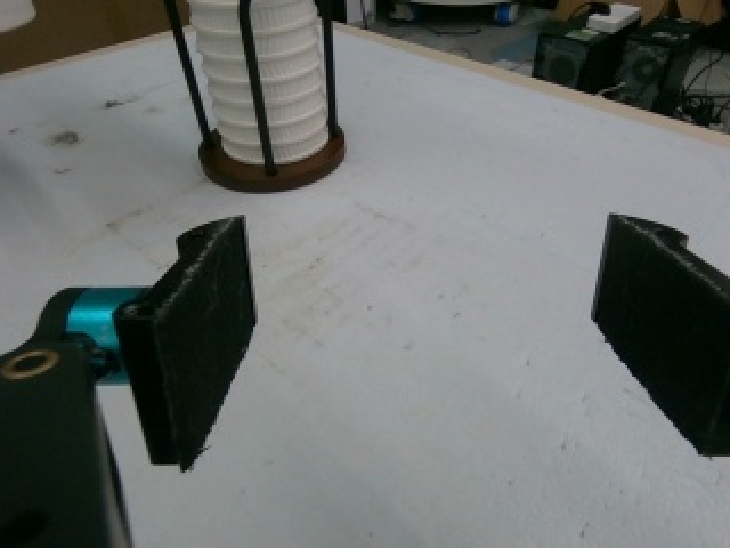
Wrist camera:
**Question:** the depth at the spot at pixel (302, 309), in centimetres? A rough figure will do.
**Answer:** roughly 26 cm

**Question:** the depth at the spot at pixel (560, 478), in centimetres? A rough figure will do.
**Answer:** roughly 19 cm

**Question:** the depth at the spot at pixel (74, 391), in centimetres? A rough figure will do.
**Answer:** roughly 6 cm

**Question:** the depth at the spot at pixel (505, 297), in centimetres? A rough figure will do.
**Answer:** roughly 26 cm

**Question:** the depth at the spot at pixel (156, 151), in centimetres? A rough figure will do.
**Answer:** roughly 39 cm

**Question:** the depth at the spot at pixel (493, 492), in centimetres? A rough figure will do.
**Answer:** roughly 18 cm

